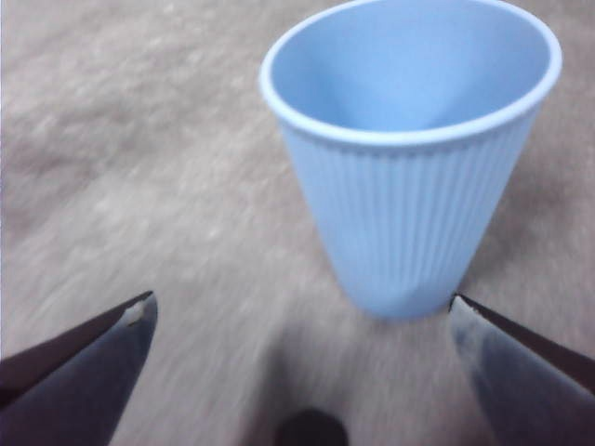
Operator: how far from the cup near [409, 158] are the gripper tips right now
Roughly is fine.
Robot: 6 cm
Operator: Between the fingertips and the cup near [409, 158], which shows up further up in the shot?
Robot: the cup near [409, 158]
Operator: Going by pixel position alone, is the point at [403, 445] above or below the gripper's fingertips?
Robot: below
